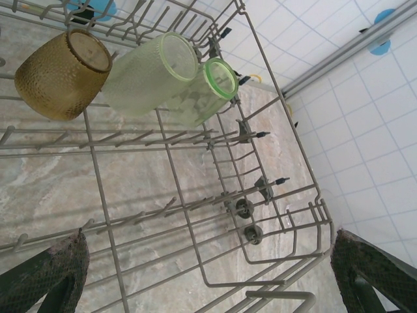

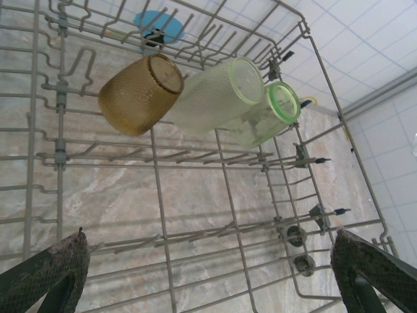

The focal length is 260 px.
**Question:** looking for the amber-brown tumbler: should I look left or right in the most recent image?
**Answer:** left

